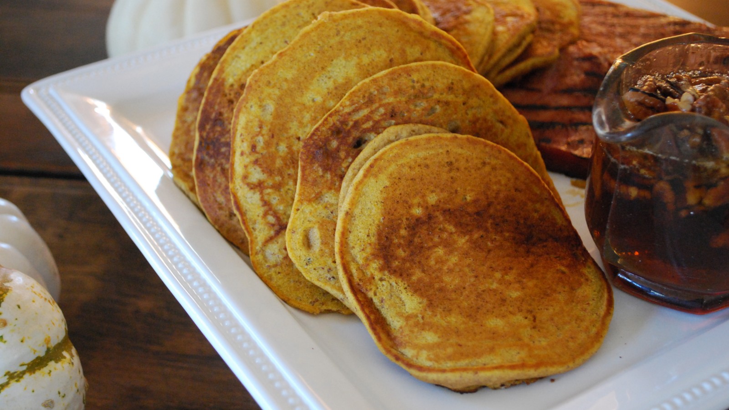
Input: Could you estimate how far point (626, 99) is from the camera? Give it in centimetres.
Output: 30.4 cm
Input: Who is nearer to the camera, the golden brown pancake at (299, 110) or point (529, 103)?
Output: the golden brown pancake at (299, 110)
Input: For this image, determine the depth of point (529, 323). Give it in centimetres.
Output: 30.5 cm
